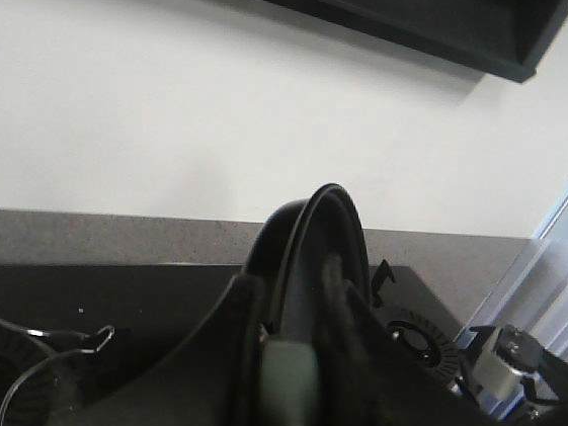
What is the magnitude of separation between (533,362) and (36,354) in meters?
0.34

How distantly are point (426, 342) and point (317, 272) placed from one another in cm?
40.2

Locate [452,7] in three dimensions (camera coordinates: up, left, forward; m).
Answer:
(0.253, -0.207, 0.603)

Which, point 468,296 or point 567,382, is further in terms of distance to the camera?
point 468,296

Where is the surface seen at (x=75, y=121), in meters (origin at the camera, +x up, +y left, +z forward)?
(0.097, 0.222, 0.537)

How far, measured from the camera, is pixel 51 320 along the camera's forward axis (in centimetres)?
45.7

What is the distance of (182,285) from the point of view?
56.3 cm

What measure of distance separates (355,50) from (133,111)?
0.28 m

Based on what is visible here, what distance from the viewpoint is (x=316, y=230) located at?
229 mm

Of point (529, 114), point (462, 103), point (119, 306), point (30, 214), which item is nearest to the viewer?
point (119, 306)

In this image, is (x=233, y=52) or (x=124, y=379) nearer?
(x=124, y=379)

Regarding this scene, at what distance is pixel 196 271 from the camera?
0.59 m

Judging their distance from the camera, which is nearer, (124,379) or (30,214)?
(124,379)

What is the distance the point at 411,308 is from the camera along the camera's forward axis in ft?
2.28

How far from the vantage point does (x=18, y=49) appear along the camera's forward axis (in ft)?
1.55

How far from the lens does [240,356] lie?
85mm

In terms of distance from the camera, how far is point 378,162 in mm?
771

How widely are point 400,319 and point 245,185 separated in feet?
0.89

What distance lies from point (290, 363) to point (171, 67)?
0.50m

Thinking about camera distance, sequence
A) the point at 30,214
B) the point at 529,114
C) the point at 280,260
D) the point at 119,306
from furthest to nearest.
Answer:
1. the point at 529,114
2. the point at 30,214
3. the point at 119,306
4. the point at 280,260

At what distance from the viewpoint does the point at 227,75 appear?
575 millimetres

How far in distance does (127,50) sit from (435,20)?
1.175 feet

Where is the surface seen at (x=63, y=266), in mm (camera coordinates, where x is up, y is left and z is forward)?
(-54, 225, 518)
